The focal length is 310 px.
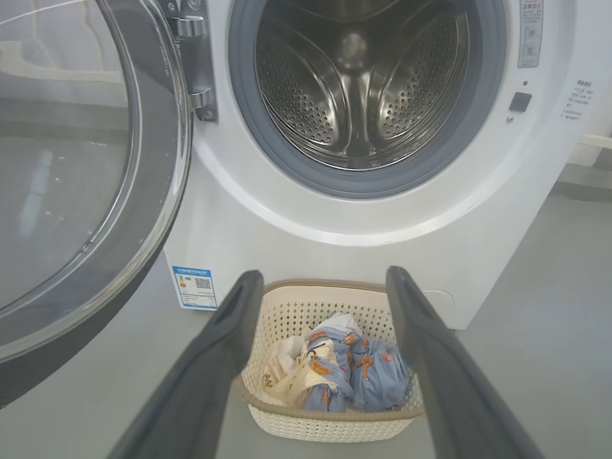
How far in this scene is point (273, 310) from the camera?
0.537m

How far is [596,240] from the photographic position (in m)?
0.935

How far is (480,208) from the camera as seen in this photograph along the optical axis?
0.432 metres

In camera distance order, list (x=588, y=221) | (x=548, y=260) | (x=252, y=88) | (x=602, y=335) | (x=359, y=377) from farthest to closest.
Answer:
(x=588, y=221), (x=548, y=260), (x=602, y=335), (x=359, y=377), (x=252, y=88)

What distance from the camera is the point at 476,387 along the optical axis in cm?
6.0

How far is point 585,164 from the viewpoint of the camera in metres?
1.305

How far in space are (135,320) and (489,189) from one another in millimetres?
640

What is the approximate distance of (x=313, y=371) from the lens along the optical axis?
0.431 metres

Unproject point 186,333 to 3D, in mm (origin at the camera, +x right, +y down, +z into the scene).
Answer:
(-214, 189, 588)

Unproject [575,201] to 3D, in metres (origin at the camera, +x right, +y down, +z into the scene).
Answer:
(1.086, -0.113, 1.164)

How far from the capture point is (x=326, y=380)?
42.8 cm

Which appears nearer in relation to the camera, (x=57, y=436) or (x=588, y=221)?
(x=57, y=436)

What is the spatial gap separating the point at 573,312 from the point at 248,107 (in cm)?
82.6

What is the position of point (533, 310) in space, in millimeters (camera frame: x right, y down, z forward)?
(522, 186, 677)

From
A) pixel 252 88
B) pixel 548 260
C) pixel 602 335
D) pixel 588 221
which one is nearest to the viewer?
pixel 252 88

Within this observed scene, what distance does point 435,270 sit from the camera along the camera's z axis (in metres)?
0.511

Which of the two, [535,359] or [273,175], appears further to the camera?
[535,359]

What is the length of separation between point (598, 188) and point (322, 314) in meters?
1.308

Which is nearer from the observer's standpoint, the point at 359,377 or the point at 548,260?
the point at 359,377

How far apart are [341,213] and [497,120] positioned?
0.796 feet

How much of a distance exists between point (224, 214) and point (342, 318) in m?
0.241

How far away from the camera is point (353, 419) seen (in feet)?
1.175

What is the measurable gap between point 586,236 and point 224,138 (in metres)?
1.170
